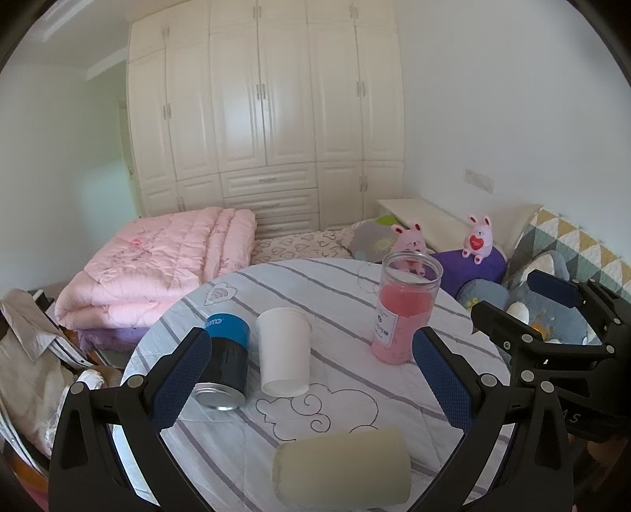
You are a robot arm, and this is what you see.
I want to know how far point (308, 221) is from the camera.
207.9 centimeters.
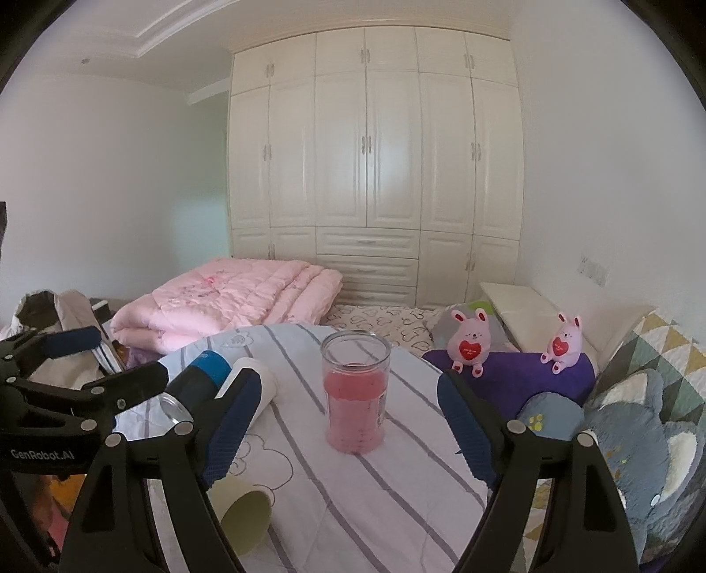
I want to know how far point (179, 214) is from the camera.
238.7 centimeters.
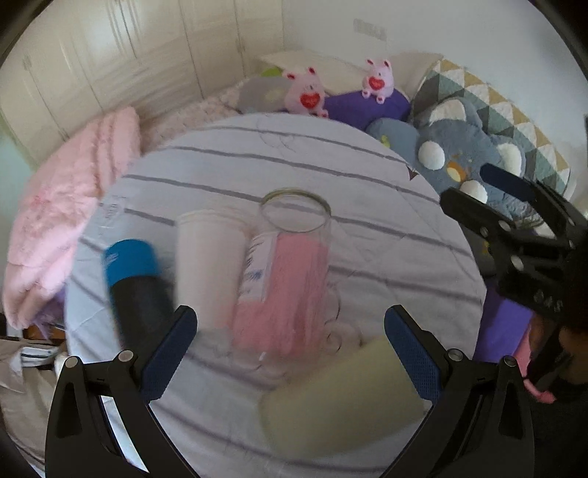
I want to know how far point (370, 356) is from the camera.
13.1 centimeters.
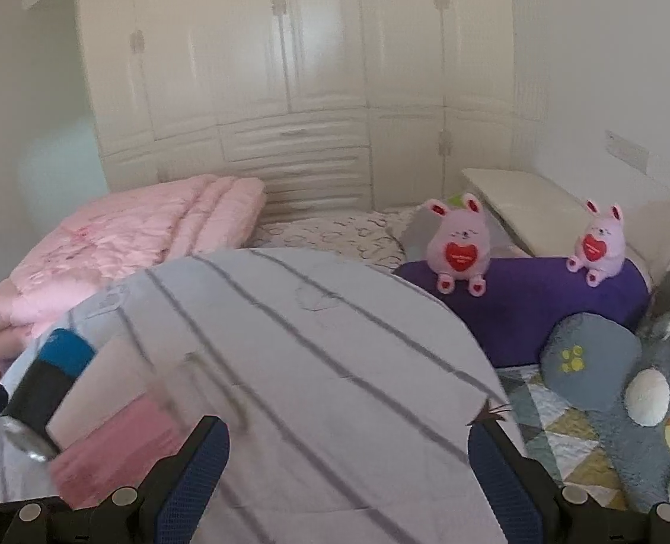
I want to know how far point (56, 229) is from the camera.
129.0 centimeters.
